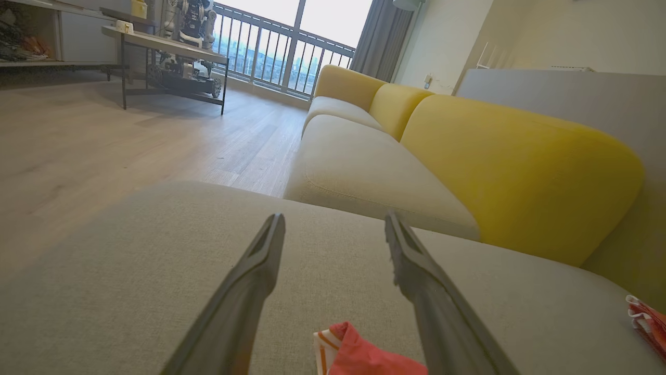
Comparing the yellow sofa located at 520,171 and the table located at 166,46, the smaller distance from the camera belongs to the yellow sofa.
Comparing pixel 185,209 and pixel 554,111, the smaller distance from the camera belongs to pixel 185,209.
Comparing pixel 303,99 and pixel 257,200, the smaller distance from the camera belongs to pixel 257,200.
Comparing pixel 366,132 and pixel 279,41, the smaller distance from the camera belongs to pixel 366,132.
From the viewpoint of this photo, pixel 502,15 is 5 ft away.
